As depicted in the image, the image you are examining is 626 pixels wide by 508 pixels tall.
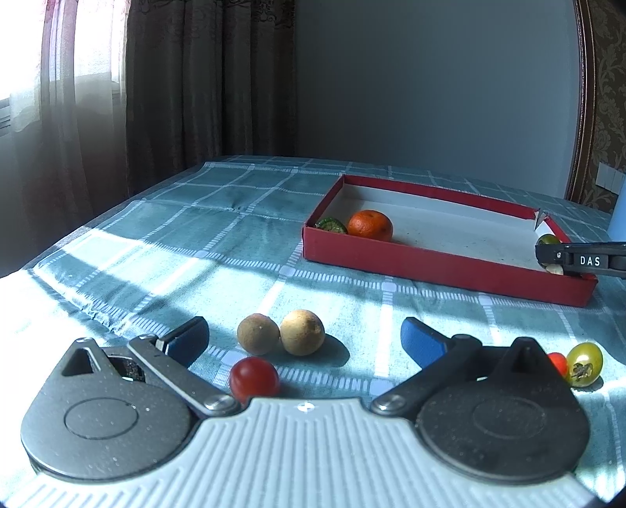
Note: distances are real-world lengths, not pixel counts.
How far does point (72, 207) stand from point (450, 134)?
50.91 inches

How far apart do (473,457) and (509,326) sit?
7.93 inches

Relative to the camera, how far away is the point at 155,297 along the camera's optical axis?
213 millimetres

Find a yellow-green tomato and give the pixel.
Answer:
(584, 364)

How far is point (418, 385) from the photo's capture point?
67 millimetres

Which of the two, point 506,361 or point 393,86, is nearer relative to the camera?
point 506,361

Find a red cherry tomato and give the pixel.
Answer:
[254, 379]

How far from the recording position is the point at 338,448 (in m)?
0.047

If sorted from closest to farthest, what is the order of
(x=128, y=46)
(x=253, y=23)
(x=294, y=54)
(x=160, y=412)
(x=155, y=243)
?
(x=160, y=412)
(x=155, y=243)
(x=128, y=46)
(x=253, y=23)
(x=294, y=54)

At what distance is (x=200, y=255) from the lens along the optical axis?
0.275m

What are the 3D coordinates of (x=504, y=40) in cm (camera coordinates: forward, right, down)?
(70.0, 76.3, -79.7)

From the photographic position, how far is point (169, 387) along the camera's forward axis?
2.69 inches

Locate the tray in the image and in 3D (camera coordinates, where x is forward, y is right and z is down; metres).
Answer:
[430,266], at (0.231, 0.106, 0.015)

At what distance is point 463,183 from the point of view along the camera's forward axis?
1.768 ft

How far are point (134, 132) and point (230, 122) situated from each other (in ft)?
1.194

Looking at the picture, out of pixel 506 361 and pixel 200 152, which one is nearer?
pixel 506 361

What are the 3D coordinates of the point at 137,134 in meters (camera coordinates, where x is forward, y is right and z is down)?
(0.702, -0.491, -0.333)

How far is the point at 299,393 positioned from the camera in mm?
145

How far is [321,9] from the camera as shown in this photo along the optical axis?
38.59 inches

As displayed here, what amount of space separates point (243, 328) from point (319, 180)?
37.4cm
